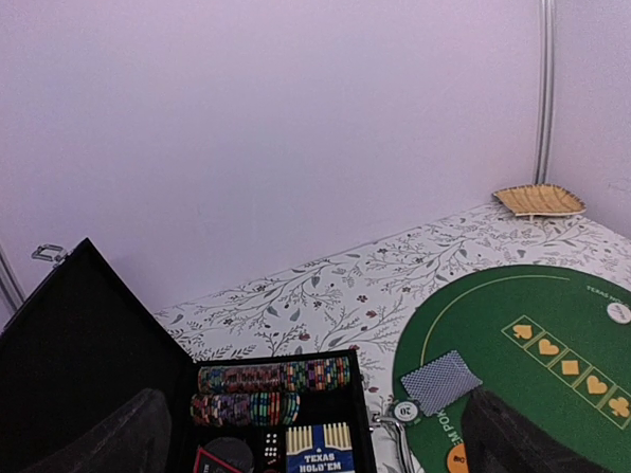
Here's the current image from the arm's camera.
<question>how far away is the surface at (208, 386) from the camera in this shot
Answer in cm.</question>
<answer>approximately 38.2 cm</answer>
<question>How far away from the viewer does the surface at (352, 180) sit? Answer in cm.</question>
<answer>approximately 63.1 cm</answer>
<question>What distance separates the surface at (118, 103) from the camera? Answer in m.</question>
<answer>approximately 0.426 m</answer>
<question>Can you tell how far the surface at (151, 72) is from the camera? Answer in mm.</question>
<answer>approximately 429 mm</answer>
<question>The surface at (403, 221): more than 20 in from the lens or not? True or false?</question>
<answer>true</answer>
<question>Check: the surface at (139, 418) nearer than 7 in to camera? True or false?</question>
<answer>true</answer>
